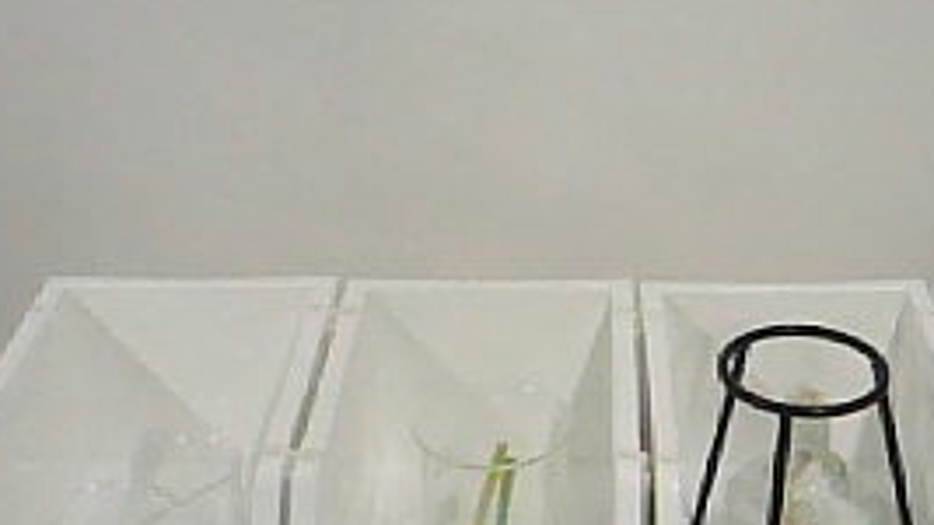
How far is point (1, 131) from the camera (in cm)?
95.0
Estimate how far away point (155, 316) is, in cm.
92.1
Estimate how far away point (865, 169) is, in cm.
96.3
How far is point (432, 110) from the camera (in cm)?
95.0
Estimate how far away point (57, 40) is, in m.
0.925
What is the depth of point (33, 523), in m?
0.843
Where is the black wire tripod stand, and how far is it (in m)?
(732, 386), 0.933 m
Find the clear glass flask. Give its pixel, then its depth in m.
(820, 495), 0.850 m
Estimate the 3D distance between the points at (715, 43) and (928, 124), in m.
0.126
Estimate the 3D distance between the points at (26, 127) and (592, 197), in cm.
31.4
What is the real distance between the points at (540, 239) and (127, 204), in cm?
23.2
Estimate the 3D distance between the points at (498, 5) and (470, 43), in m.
0.027
